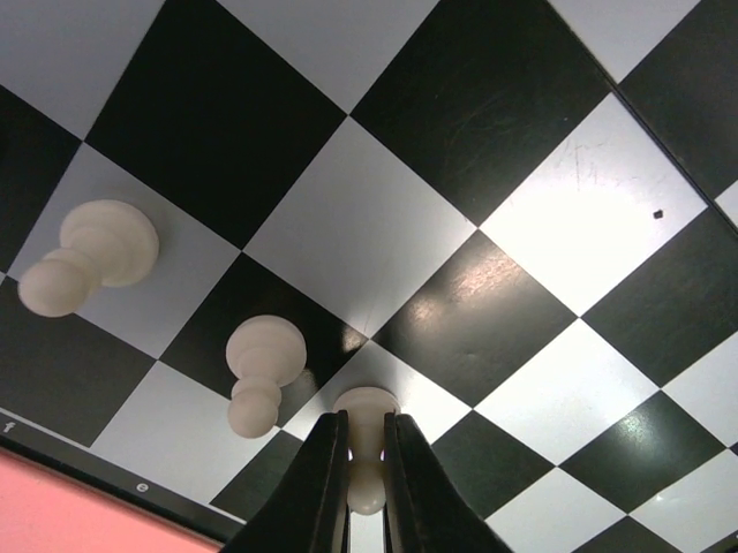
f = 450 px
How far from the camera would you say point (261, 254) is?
Point (261, 254) appears at a camera distance of 85 millimeters.
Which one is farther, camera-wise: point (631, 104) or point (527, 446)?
In this photo, of point (631, 104) and point (527, 446), the more distant one is point (527, 446).
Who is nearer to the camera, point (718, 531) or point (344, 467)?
Looking at point (718, 531) and point (344, 467), what sits nearer the lens is point (344, 467).
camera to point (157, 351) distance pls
The estimated depth of point (157, 351) from the camera is 93 millimeters.
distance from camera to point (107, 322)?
Looking through the camera, point (107, 322) is about 90 millimeters away.
